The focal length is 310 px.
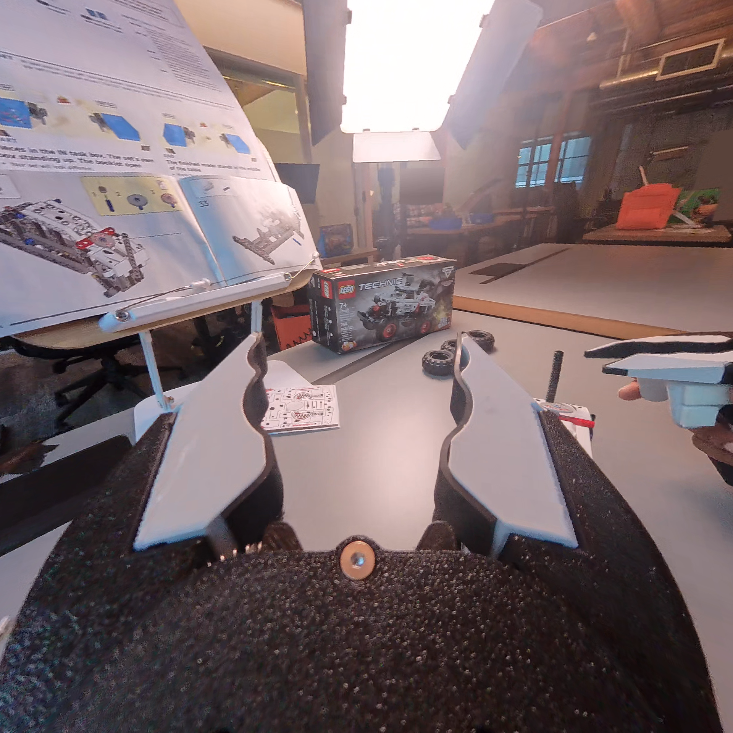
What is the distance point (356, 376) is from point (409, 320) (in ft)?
0.60

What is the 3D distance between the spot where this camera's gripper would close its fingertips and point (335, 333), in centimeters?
40.6

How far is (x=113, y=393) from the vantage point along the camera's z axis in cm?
185.3

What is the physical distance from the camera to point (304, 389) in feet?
1.50

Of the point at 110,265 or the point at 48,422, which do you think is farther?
the point at 48,422

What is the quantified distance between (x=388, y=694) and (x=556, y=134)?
6318 millimetres

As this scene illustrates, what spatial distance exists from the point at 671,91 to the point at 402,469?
672.0 centimetres

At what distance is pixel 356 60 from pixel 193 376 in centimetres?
196.6

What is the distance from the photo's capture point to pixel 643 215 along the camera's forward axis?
7.837 feet

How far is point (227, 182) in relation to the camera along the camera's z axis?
14.76 inches

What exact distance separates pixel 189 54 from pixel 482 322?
64.7 centimetres

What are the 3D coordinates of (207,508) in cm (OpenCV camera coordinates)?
(-3.3, 3.0, 6.4)

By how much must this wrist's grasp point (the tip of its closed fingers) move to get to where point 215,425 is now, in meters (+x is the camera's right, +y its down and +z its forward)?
(-0.041, 0.031, -0.069)

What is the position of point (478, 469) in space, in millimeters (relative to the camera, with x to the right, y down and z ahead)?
(27, 24, 73)

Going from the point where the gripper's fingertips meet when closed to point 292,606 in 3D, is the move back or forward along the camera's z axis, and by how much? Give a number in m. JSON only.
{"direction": "back", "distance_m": 0.106}

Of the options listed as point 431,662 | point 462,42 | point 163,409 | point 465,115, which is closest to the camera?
point 431,662

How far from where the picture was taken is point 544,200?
433.3cm

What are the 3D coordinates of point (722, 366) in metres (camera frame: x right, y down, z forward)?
(0.242, 0.000, 0.209)

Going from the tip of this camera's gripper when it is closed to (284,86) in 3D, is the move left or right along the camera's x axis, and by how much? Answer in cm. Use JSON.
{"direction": "left", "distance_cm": 94.6}

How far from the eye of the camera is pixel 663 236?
2.06 metres

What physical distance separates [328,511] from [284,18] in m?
4.73

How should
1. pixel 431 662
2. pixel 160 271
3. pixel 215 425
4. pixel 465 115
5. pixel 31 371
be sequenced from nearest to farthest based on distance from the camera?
1. pixel 431 662
2. pixel 215 425
3. pixel 160 271
4. pixel 465 115
5. pixel 31 371

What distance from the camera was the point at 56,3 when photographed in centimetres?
31.5

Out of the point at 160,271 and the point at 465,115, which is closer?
the point at 160,271

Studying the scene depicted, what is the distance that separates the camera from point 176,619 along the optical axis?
45mm

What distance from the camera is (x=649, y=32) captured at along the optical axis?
385.0 cm

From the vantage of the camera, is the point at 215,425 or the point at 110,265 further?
the point at 110,265
